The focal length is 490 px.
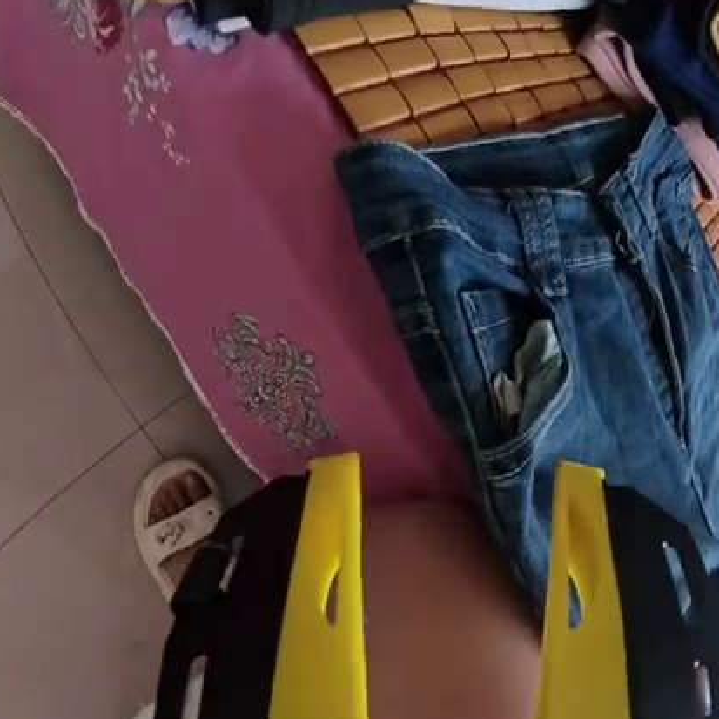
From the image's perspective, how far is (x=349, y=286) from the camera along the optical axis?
0.279 m

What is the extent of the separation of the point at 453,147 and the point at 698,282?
29.3cm

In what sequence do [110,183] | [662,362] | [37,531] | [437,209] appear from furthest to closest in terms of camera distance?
[37,531], [110,183], [662,362], [437,209]

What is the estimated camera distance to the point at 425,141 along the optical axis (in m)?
0.287

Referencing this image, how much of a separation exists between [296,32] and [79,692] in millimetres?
823

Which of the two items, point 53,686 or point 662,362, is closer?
point 662,362

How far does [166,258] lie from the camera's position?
42.4cm

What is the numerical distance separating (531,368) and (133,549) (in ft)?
2.144

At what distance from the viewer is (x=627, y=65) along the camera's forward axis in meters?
0.400

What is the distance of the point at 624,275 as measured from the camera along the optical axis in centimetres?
32.3

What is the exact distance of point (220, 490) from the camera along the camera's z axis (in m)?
0.720

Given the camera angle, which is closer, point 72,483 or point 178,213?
point 178,213

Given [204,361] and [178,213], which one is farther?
[204,361]

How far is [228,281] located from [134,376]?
17.75 inches

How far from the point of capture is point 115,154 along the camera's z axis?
39.1 cm

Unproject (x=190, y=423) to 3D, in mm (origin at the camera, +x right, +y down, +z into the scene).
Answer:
(-265, 92, 750)

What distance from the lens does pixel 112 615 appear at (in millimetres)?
630

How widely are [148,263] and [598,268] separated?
0.402 meters

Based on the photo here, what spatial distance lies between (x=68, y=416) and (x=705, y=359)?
0.810 m

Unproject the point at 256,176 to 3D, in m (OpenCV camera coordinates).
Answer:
(-0.061, -0.105, 0.277)

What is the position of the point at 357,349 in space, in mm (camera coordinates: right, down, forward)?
(-1, -6, 288)

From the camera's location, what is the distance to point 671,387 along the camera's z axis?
0.338 m

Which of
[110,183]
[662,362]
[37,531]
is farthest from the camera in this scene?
[37,531]
